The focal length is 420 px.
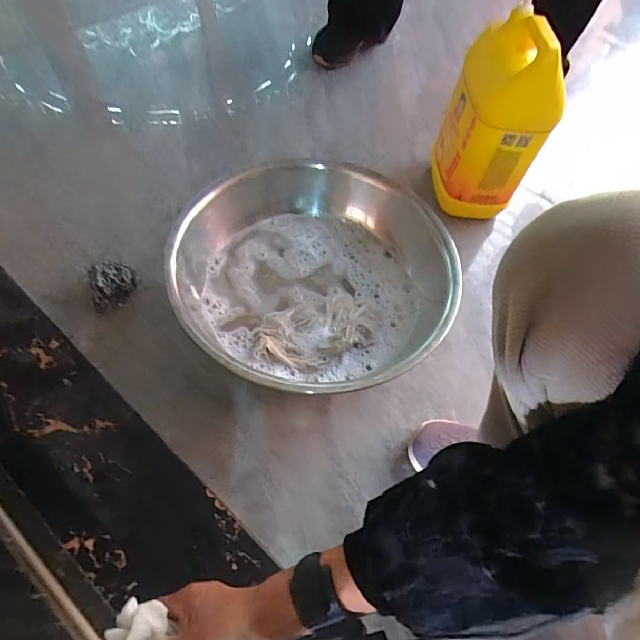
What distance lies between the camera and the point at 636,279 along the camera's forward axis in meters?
0.229

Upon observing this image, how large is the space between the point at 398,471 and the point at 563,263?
366 mm

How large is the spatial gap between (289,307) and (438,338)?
22.0 centimetres

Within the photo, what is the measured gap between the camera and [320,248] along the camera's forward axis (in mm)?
684

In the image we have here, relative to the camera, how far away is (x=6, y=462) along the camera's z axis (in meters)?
0.503

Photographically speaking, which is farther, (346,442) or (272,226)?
(272,226)

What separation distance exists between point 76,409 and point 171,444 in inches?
5.37

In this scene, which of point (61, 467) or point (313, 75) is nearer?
point (61, 467)

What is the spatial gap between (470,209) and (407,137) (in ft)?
0.840

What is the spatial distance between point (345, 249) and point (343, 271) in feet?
0.155

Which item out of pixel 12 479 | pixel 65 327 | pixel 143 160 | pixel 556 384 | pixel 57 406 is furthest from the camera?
pixel 143 160

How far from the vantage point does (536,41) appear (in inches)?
23.32

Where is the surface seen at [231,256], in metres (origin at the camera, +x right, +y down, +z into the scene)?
(-0.140, -0.100, 0.661)

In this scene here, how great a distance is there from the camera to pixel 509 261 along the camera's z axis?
11.27 inches

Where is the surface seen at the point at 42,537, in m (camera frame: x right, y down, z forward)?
(-0.308, 0.242, 0.466)

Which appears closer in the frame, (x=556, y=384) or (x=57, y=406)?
(x=556, y=384)

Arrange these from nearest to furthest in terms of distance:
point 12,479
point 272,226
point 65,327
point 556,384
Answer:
point 556,384, point 12,479, point 65,327, point 272,226

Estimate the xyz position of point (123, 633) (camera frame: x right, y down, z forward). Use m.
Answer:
(-0.173, 0.276, 0.369)

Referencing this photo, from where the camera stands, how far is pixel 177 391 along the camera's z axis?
1.871ft

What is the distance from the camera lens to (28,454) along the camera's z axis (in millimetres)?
511

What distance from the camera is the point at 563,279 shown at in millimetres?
245

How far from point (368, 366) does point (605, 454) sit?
369 mm

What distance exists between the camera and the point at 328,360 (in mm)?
575
